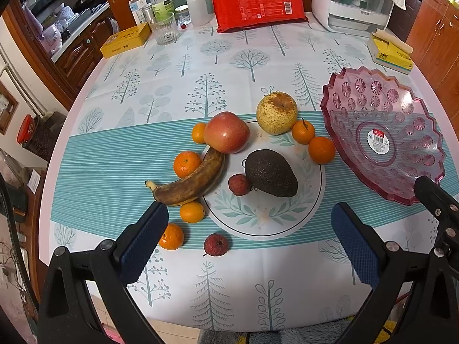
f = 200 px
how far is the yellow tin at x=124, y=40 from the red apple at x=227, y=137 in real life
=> The estimated distance from the yellow tin to the red apple is 57.1 centimetres.
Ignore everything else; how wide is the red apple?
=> The real width of the red apple is roughly 6.4 centimetres.
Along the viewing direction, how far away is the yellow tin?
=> The picture puts the yellow tin at a depth of 49.4 centimetres.
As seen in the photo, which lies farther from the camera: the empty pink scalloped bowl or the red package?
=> Out of the empty pink scalloped bowl and the red package, the one further from the camera is the red package.
